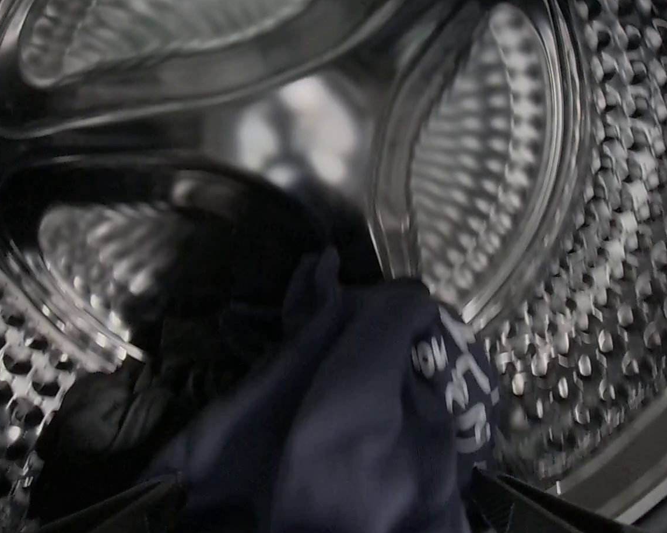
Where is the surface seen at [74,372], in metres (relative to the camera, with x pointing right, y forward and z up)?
(-0.215, 0.189, -0.079)

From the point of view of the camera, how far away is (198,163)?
0.555 ft

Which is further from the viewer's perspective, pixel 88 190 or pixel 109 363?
pixel 109 363

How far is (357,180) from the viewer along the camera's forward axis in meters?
0.19

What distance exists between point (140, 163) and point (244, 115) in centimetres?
7.0

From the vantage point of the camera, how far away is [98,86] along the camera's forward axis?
0.14 metres

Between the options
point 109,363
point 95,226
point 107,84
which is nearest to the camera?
point 107,84

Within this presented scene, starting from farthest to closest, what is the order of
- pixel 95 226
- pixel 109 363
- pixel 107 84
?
pixel 109 363 → pixel 95 226 → pixel 107 84

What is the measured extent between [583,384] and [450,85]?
24.7 centimetres

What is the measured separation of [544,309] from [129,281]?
1.217ft

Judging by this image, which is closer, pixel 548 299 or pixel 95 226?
pixel 95 226

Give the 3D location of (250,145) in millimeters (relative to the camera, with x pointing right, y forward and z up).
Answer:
(-47, 169, 71)

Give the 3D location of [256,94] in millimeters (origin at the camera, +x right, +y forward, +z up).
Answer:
(-41, 156, 96)

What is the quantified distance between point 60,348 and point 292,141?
245 millimetres

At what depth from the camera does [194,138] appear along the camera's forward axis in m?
0.16

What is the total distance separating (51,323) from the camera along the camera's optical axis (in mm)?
191

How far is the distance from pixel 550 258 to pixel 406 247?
16.2 cm

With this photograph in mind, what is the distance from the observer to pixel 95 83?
0.460ft

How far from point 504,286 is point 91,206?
0.38 m

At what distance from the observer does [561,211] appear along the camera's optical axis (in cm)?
25.4

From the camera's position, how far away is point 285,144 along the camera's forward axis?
0.17 meters

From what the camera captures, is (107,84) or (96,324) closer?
(107,84)

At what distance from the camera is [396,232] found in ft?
0.71
